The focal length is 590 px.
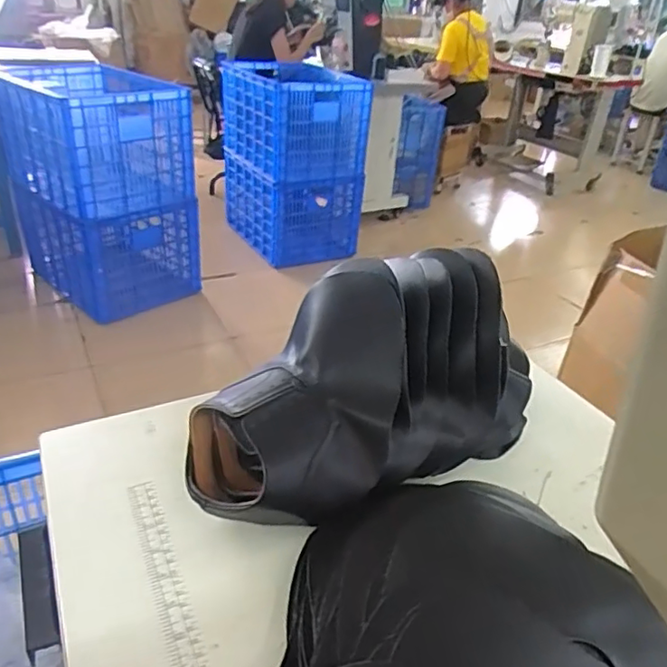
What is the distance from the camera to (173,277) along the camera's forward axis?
2.334 meters

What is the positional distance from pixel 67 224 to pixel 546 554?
7.162 ft

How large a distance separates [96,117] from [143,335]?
0.748 meters

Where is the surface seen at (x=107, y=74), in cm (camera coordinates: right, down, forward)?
(-89.5, -102.3, 231.6)

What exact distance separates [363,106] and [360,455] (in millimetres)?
2227

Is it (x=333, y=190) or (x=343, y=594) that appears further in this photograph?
(x=333, y=190)

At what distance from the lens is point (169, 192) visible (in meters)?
2.165

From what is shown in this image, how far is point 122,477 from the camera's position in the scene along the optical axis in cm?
51.0

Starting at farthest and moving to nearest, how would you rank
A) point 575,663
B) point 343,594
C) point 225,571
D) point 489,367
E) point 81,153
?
1. point 81,153
2. point 489,367
3. point 225,571
4. point 343,594
5. point 575,663

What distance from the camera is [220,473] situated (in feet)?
1.560

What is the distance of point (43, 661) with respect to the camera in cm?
74.0

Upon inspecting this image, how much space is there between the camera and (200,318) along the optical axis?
7.004ft

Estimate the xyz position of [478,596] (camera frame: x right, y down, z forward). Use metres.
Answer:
(0.087, 0.157, 0.350)

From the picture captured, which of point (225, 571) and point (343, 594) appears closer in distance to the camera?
point (343, 594)

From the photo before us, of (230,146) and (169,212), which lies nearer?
(169,212)

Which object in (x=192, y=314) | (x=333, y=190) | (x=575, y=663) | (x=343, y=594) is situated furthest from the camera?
(x=333, y=190)

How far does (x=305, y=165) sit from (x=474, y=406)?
2.205m

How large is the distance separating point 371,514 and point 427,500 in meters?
0.044

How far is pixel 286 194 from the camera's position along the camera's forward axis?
259.0cm

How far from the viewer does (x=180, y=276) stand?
2341 mm

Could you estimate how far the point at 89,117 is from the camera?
1.907 metres

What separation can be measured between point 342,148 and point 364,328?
7.180 ft

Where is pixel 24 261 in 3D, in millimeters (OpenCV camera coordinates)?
(-1285, -299, 2440)
